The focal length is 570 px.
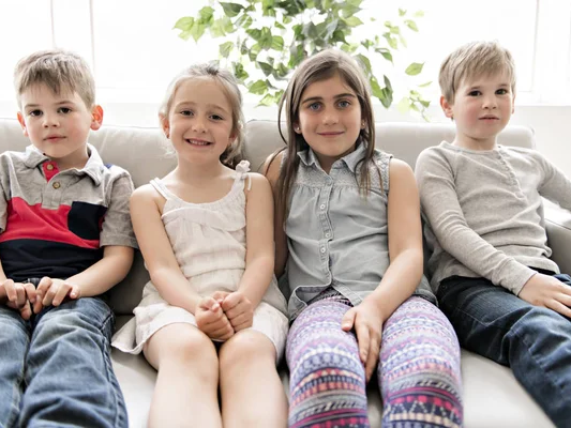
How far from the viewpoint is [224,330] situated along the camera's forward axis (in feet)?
3.78

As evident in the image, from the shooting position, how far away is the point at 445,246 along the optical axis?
141 cm

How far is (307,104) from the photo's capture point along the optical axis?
141 centimetres

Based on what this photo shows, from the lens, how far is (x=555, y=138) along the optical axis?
2.40m

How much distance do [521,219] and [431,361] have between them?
66 cm

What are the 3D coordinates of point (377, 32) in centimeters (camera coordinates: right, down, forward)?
(38, -75, 234)

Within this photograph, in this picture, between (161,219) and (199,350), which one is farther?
(161,219)

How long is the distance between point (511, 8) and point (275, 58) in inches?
49.1

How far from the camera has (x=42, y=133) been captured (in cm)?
137

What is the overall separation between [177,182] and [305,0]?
76cm

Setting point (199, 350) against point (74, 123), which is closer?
point (199, 350)

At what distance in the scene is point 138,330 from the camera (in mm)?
1242

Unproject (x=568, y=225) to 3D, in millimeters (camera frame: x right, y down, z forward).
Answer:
(754, 30, 1503)

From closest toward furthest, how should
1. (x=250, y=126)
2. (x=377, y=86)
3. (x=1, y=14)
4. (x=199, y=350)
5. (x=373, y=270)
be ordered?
(x=199, y=350)
(x=373, y=270)
(x=250, y=126)
(x=377, y=86)
(x=1, y=14)

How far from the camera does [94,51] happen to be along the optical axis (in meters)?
2.36

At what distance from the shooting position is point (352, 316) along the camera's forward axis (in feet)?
3.78

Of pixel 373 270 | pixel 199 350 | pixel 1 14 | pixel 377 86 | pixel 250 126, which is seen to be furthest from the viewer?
pixel 1 14

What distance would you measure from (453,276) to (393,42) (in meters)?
0.94

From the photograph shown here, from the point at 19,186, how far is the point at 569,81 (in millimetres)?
2410

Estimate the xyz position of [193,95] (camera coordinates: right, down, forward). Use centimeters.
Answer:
(-22, -29, 139)

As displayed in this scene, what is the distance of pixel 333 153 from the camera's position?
4.65 ft

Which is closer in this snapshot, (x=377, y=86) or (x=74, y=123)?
(x=74, y=123)

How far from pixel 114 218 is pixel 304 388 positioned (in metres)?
0.71
